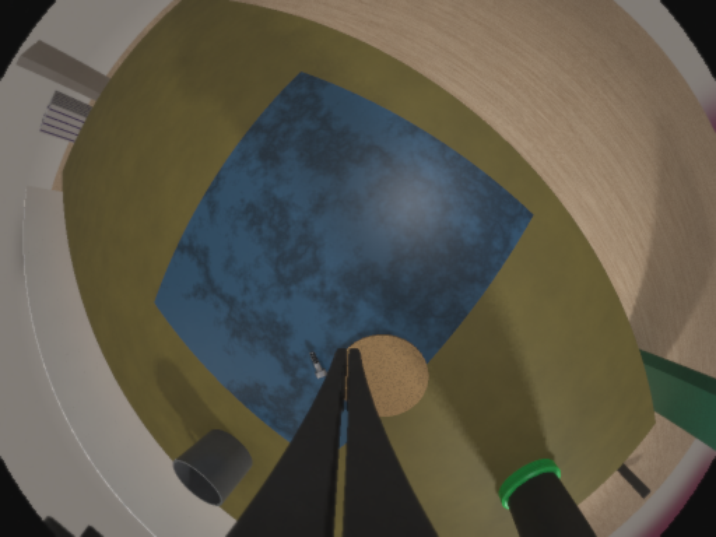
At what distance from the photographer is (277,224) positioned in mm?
237

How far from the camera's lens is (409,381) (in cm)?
21.6

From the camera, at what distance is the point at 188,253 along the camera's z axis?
25.6 centimetres

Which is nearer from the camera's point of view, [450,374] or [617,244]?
[450,374]

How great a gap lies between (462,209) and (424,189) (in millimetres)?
39

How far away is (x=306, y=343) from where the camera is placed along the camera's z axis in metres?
0.23

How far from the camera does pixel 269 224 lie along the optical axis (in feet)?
0.78

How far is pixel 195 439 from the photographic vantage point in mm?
267

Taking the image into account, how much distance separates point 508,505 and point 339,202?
1.404 ft

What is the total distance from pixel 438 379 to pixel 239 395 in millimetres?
223

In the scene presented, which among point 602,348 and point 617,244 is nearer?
point 602,348

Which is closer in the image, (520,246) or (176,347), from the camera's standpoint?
(520,246)

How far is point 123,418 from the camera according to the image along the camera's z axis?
11.97 inches

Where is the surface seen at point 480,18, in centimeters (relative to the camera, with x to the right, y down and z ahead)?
(70.6, -144.0, 80.2)

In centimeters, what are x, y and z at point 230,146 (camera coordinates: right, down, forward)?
(-15.2, -14.5, 24.7)

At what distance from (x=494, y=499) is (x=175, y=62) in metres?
0.90

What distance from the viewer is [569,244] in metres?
0.19
